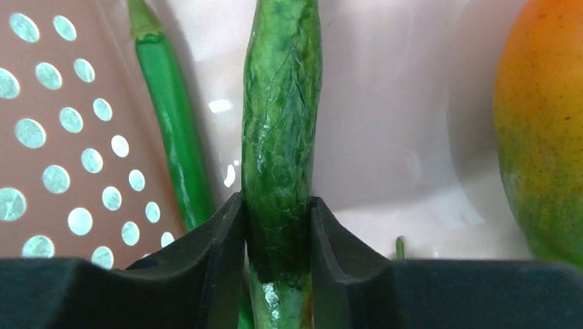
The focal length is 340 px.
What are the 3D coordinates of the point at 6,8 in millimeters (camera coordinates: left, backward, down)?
(79, -92, -43)

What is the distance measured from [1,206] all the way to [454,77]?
0.149m

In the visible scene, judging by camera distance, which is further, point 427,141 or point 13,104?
point 427,141

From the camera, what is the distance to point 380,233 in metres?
0.155

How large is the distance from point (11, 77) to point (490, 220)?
180mm

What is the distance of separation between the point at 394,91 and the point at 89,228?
11.8 centimetres

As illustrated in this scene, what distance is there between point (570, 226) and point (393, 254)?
74 mm

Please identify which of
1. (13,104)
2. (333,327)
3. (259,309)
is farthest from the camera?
(259,309)

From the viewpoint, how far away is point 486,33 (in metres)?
0.122

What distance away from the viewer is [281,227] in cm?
12.1

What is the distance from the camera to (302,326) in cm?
13.4

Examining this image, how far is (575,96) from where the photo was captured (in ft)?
0.261

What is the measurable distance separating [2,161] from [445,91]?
144mm

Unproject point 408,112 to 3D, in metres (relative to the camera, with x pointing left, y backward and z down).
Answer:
(-0.047, -0.135, -0.021)

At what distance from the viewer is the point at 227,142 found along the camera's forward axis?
0.480 ft

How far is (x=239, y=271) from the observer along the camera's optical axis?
0.374 feet

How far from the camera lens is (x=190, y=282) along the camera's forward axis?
61 millimetres

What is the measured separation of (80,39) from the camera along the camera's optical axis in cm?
11.5

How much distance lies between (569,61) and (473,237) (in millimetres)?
93

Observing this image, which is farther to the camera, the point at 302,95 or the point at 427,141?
the point at 427,141

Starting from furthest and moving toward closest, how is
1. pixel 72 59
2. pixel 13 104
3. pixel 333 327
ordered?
pixel 72 59 → pixel 13 104 → pixel 333 327

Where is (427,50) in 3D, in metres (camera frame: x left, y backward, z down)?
(-0.051, -0.126, -0.043)

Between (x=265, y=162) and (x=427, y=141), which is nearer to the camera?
(x=265, y=162)
